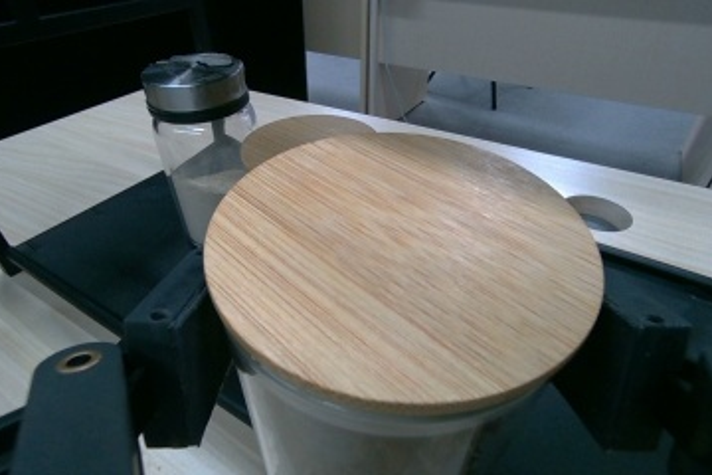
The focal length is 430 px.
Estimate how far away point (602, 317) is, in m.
0.07
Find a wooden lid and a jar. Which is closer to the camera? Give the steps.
Wooden lid: pixel (404, 274), depth: about 6.0 cm
Jar: pixel (200, 109), depth: about 21.9 cm
Depths: 6.0 < 21.9
Closer: wooden lid
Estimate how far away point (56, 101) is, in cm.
95.3
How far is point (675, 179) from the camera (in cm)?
160.5
